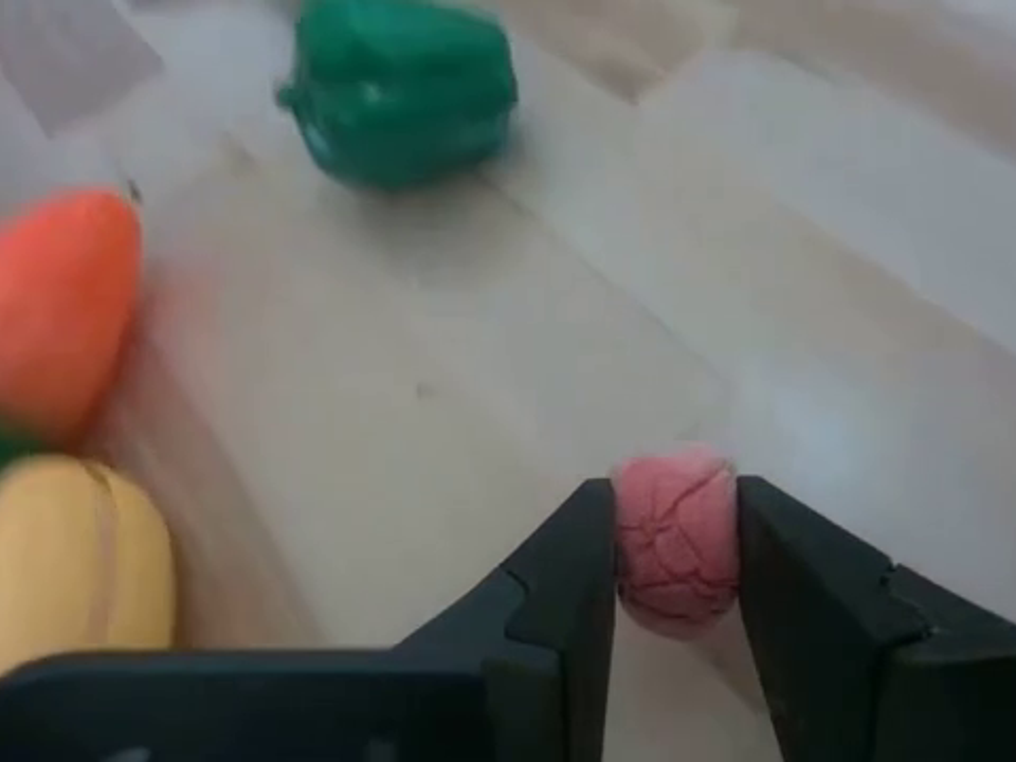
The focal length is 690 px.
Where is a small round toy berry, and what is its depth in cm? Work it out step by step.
Pixel: (674, 536)
Edge pixels: (673, 454), (682, 640)
Apparent size = √((682 - 673)² + (640 - 454)²) = 186 px
Physical size ≈ 2.7 cm
Depth = focal length · physical size / apparent size = 690 · 2.7 / 186 = 10.0 cm
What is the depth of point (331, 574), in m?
0.143
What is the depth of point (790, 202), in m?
0.166
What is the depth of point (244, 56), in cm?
23.2
